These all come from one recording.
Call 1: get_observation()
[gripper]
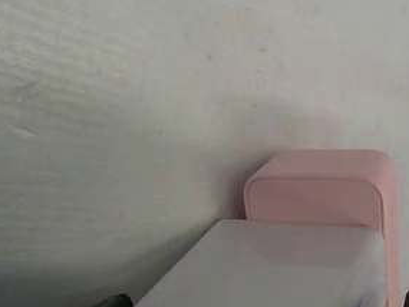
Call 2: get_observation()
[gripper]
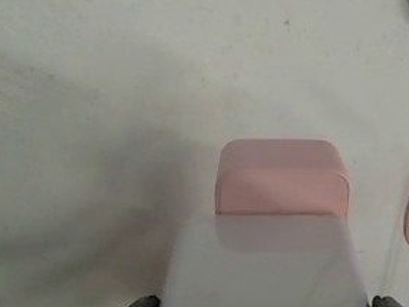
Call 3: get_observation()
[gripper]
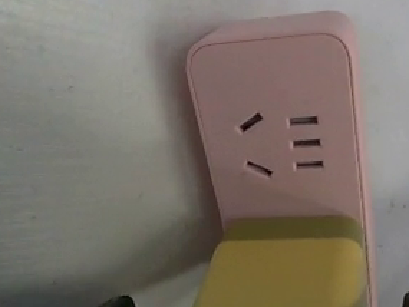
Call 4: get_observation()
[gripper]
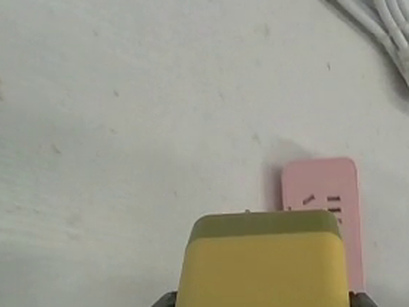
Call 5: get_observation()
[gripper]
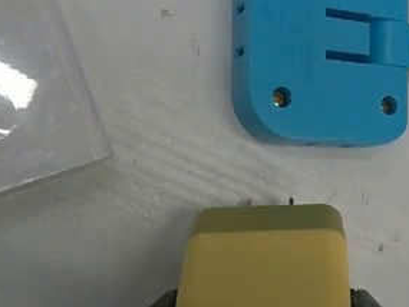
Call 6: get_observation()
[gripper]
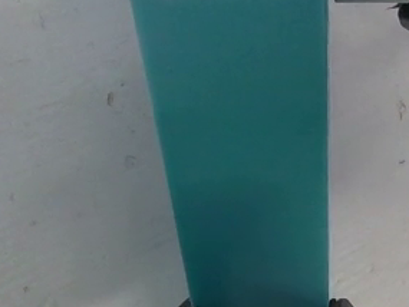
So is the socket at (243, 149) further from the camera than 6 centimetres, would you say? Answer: Yes
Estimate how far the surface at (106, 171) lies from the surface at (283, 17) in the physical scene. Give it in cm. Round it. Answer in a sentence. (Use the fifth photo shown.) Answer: The distance separating the surface at (283, 17) and the surface at (106, 171) is roughly 7 centimetres.
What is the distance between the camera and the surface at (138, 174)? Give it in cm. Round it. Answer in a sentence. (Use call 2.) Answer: Looking through the camera, the surface at (138, 174) is about 21 centimetres away.
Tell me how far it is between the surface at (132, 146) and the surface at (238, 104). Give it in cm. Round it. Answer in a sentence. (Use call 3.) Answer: Taking depth into account, the surface at (132, 146) and the surface at (238, 104) are 3 centimetres apart.
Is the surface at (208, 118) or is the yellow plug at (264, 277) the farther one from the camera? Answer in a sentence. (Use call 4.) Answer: Between the surface at (208, 118) and the yellow plug at (264, 277), the object deeper in the scene is the surface at (208, 118).
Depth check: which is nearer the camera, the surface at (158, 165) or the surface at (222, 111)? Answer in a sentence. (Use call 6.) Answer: Measured from the camera, the closer of the surface at (158, 165) and the surface at (222, 111) is the surface at (222, 111).
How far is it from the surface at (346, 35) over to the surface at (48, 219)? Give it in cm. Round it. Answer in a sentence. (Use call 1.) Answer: The estimated distance from the surface at (48, 219) to the surface at (346, 35) is 13 centimetres.
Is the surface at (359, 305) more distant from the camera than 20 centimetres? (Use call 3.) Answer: No
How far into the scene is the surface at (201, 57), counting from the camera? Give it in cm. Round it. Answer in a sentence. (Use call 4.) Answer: The surface at (201, 57) sits 31 centimetres from the camera.
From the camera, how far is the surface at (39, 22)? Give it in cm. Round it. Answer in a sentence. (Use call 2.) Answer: The depth at the surface at (39, 22) is 17 centimetres.
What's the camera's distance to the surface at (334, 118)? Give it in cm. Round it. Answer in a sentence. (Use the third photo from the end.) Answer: By my estimate, the surface at (334, 118) is 37 centimetres from the camera.
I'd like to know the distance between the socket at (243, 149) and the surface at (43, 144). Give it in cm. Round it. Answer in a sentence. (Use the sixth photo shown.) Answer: Between the socket at (243, 149) and the surface at (43, 144), the distance is 8 centimetres.
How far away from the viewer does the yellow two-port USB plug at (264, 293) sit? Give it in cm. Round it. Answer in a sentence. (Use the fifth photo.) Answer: The distance between the lens and the yellow two-port USB plug at (264, 293) is 12 centimetres.
